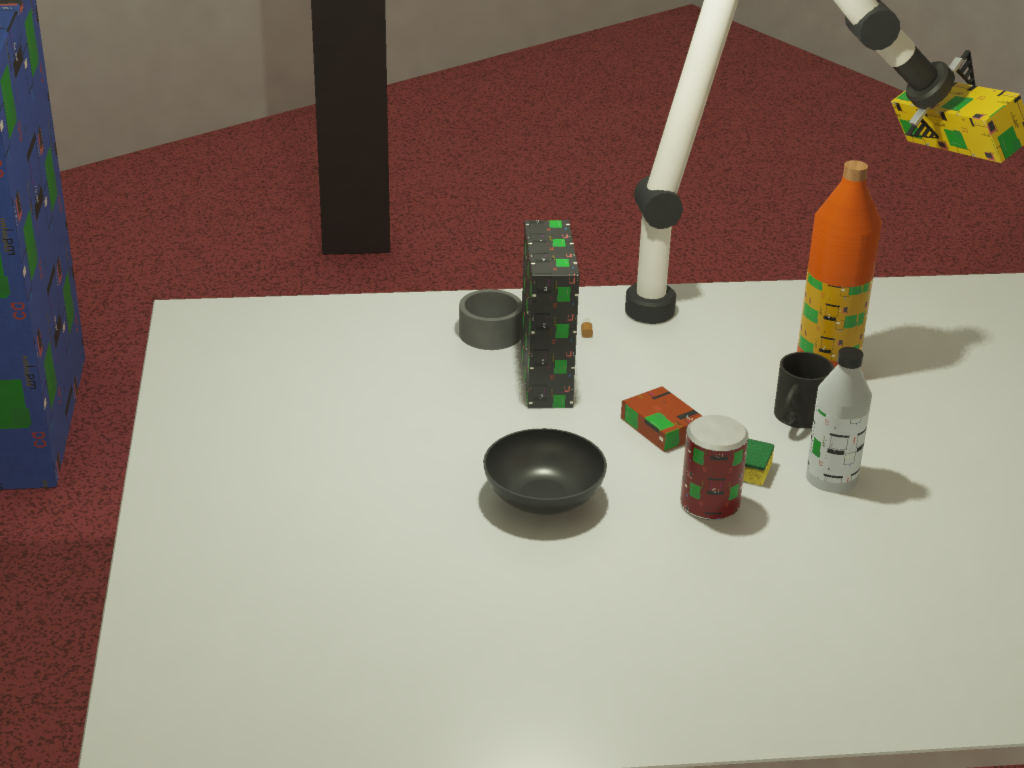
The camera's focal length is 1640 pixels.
Q1. Verify: the bowl @ [544, 470] has smaller depth from the camera than pixel [64, 178]. Write 1 for yes and 0 for no.
A1. 1

Q2. the camera and the box @ [970, 121] more than 1.2 meters apart? Write 1 for yes and 0 for no.
A2. 1

Q3. Answer this for the image: pixel [966, 287] closer to the camera than pixel [928, 742]? Write 1 for yes and 0 for no.
A3. 0

Q4. Camera-to-pixel [723, 663] range in meters? Round it.
A4. 1.8 meters, roughly.

Q5. Give an estimate of the distance between the bowl @ [544, 470] and the box @ [970, 121]. In meters, please. Round it.
A5. Somewhere around 0.8 meters.

Q6. What depth does the camera see pixel [746, 469] at in meters? Round it.
A6. The camera is 2.1 meters from pixel [746, 469].

Q7. What is the Euclidean distance between pixel [723, 663] and pixel [64, 178] in meters? Round it.
A7. About 3.0 meters apart.

Q8. distance from camera to pixel [198, 628] in meters? Round it.
A8. Its depth is about 1.8 meters.

